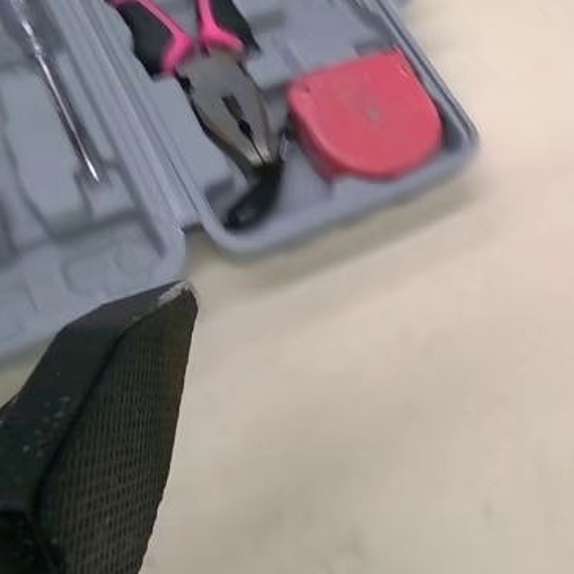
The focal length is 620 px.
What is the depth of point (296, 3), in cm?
27.9
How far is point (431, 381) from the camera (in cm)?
22.7
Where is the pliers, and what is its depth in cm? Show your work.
Position in the image: (206, 62)
Endpoints: (149, 74), (246, 21)
Size in pixels = sqrt((246 - 149)**2 + (74 - 21)**2) = 111 px
True size ~ 4.6 cm
Depth = focal length * true size / size in pixels = 620 * 4.6 / 111 = 25.7 cm
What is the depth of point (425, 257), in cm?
24.8
